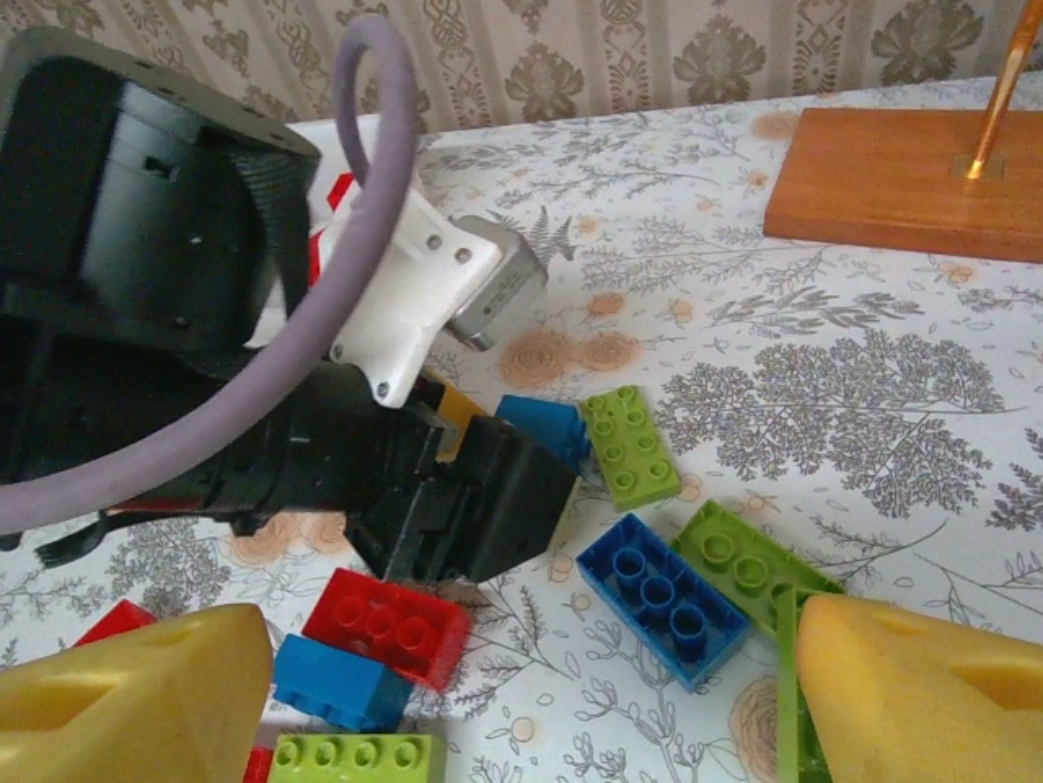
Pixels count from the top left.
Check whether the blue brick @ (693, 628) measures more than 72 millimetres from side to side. No
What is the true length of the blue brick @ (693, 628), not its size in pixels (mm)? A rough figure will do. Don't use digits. Sixty-five millimetres
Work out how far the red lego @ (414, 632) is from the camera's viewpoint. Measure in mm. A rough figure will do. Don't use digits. Two hundred sixty-one millimetres
